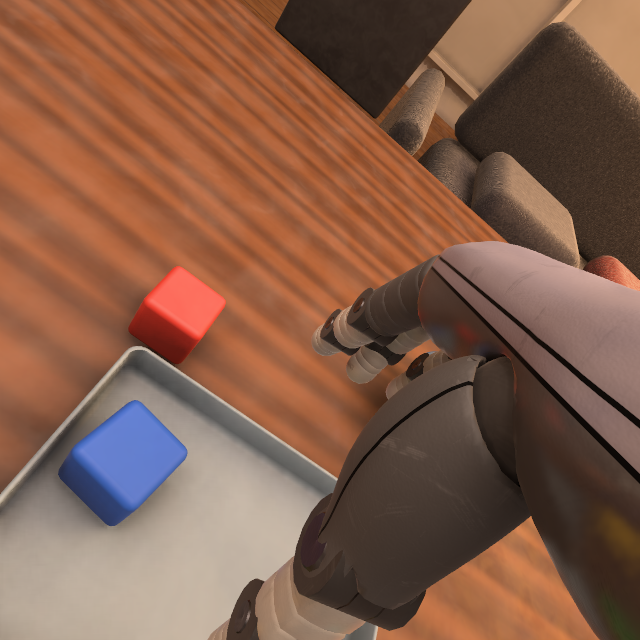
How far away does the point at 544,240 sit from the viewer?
1.786 meters

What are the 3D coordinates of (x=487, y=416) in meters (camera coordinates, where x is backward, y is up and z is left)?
(-0.073, -0.015, -0.026)

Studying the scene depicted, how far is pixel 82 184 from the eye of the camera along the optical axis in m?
0.365

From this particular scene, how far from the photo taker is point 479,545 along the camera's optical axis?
77 mm

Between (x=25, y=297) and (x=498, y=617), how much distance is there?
1.400 ft

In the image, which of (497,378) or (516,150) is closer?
(497,378)

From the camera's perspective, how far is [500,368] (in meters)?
0.076

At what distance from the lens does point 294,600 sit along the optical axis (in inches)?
3.81

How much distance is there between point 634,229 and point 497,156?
0.817 m

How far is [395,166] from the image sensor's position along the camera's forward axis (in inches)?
28.01

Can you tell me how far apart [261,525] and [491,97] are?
2244 mm

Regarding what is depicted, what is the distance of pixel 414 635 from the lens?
0.328 meters

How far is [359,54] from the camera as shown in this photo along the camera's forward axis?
1.349 metres

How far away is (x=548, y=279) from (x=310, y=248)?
414 mm

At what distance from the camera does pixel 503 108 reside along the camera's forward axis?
2.068 meters

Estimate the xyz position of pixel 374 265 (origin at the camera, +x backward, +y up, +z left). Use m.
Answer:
(-0.539, 0.063, -0.063)

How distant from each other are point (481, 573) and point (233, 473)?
0.237 m

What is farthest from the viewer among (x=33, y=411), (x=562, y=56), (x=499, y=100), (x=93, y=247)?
(x=499, y=100)

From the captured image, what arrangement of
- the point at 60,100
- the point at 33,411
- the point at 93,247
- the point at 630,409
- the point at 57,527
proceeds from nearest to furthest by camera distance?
the point at 630,409 → the point at 57,527 → the point at 33,411 → the point at 93,247 → the point at 60,100

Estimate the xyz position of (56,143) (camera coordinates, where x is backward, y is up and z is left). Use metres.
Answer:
(-0.371, 0.140, 0.210)

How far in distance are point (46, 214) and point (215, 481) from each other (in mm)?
223

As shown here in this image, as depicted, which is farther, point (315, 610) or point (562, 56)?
point (562, 56)
